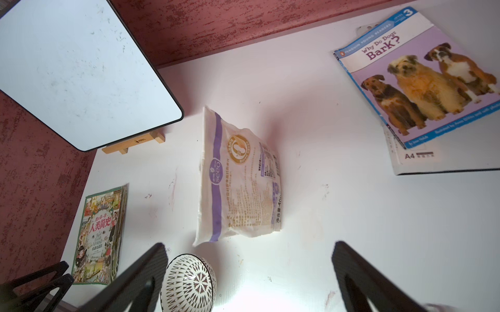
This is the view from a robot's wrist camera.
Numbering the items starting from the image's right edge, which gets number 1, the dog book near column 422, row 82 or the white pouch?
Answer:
the dog book
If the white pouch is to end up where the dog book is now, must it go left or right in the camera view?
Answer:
right
